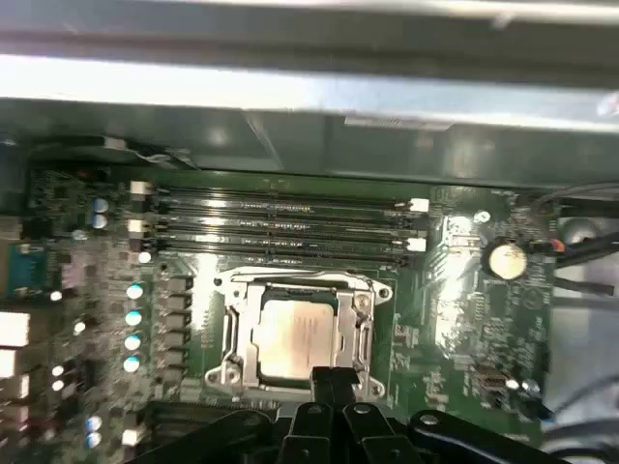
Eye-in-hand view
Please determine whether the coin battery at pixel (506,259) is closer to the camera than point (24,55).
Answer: nope
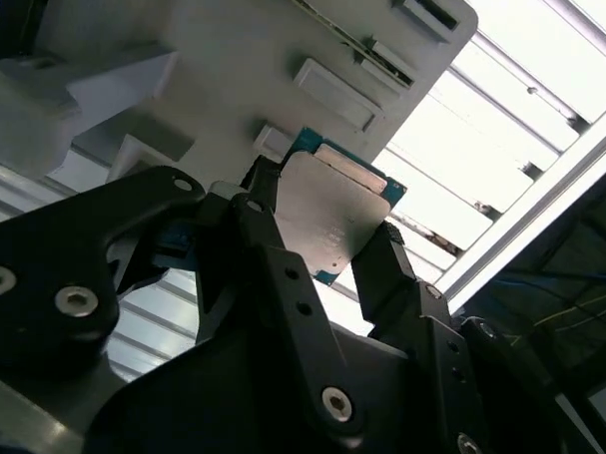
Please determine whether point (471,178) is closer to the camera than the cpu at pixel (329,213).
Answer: nope
